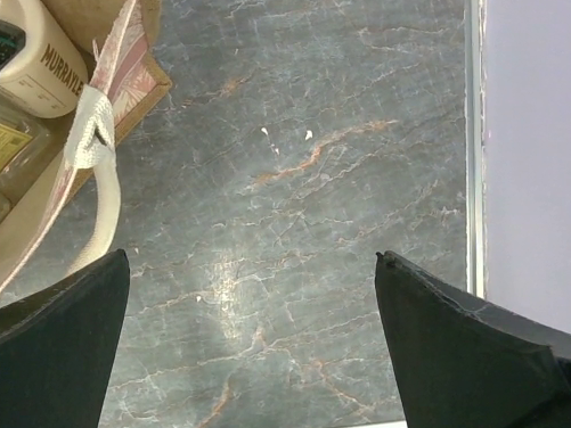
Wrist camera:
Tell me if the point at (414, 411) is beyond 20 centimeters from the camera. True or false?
False
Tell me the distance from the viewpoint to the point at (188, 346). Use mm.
452 millimeters
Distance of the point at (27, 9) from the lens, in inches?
10.4 inches
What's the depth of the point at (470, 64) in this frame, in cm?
51.6 centimeters
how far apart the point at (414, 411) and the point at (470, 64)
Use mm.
488 millimeters
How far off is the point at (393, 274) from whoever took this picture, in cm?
13.4 centimeters
